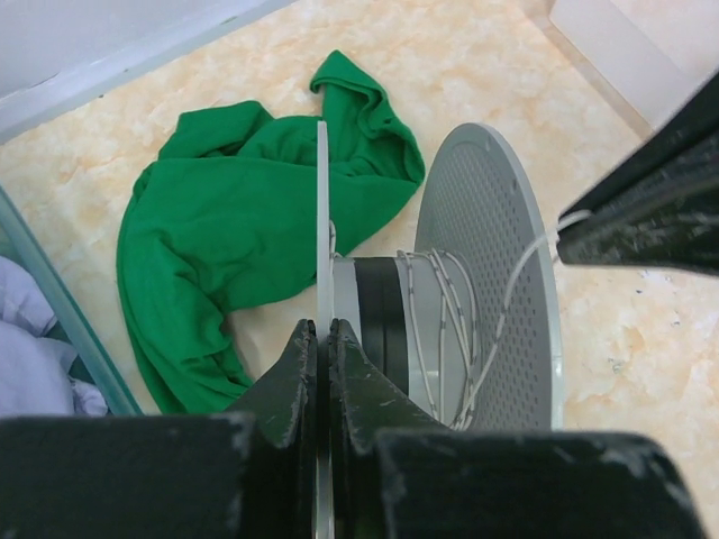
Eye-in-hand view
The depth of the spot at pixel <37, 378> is 33.1 cm.
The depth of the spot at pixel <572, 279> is 39.5 cm.
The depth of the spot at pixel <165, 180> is 36.3 cm.
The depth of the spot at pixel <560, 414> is 13.5 cm.
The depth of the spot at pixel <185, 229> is 34.4 cm.
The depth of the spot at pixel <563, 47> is 45.6 cm.
